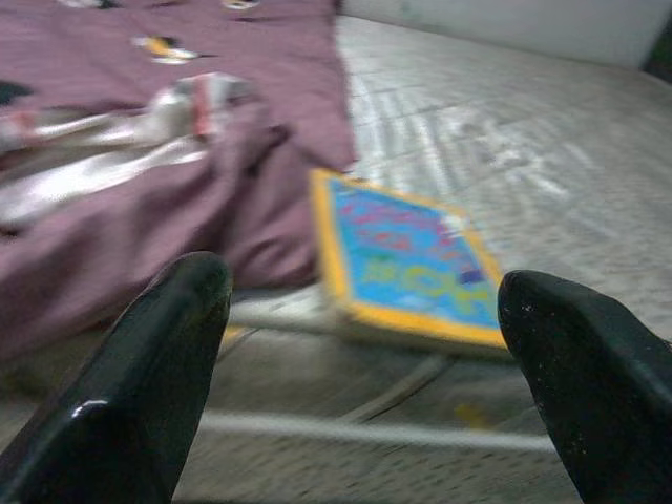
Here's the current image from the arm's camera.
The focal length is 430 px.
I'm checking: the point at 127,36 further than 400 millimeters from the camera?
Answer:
yep
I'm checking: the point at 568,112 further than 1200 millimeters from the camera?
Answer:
nope
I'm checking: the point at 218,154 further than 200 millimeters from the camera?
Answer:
yep
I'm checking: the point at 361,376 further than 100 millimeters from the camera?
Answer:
yep
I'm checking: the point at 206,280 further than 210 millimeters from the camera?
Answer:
nope
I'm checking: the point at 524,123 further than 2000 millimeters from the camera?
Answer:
nope
